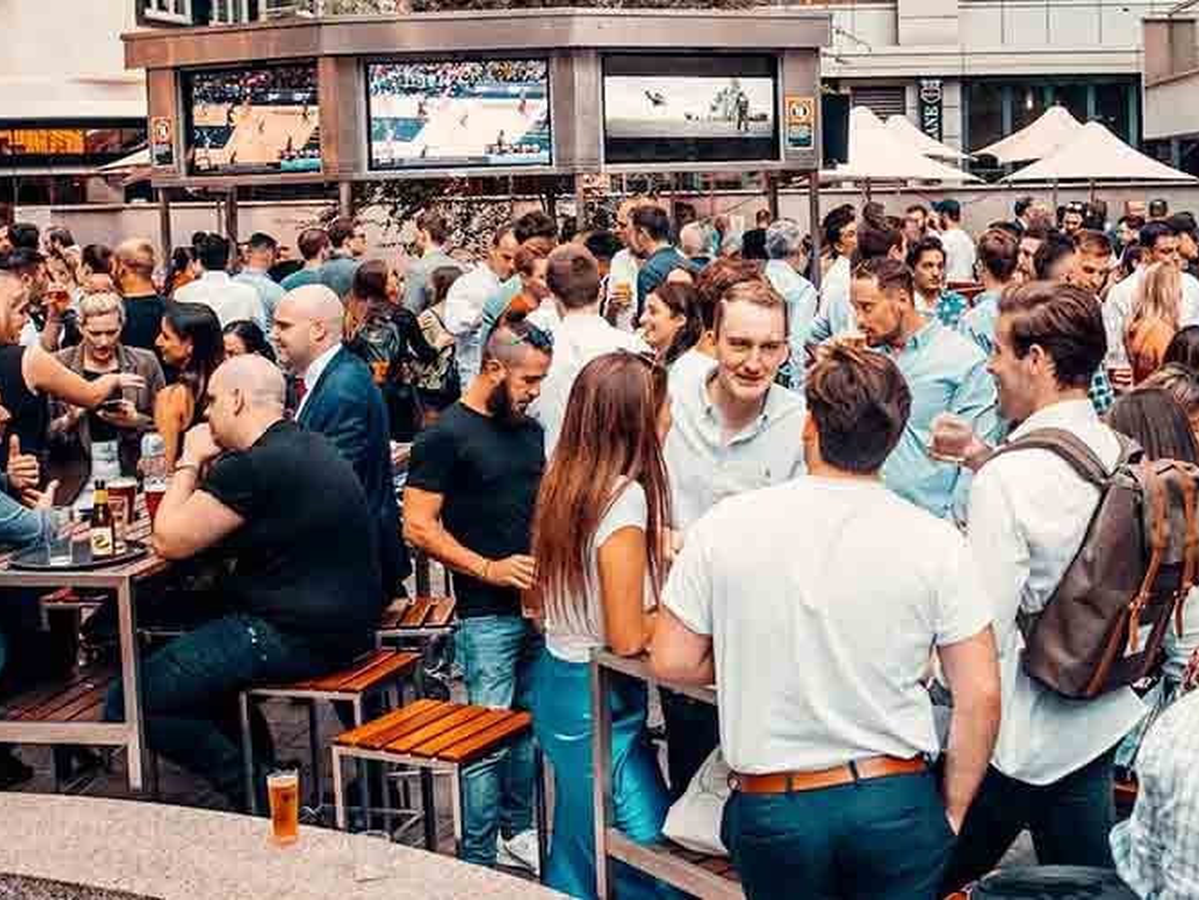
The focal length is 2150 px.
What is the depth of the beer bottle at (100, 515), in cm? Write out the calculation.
Opposite edges: (99, 483), (104, 556)
True span ≈ 25.4 cm
Span in pixels = sqrt((104 - 99)^2 + (556 - 483)^2) = 73 px
Depth = focal length * true span / span in pixels = 2150 * 25.4 / 73 = 748.1 cm
